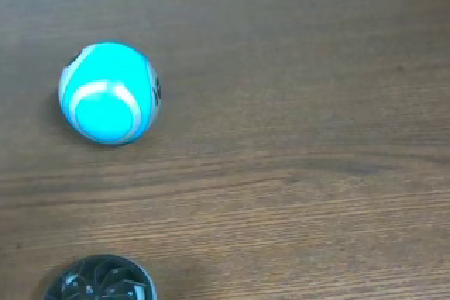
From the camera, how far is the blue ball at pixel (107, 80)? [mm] 252mm or so.
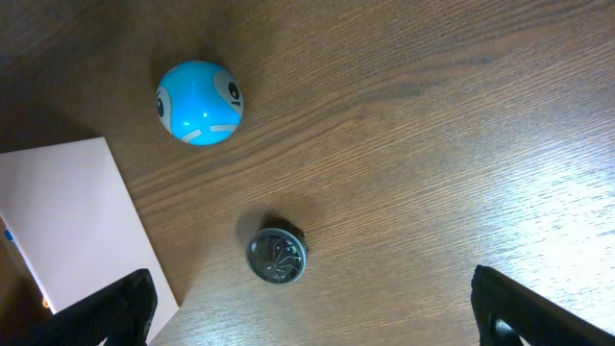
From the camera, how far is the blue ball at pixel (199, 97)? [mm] 205mm or so.
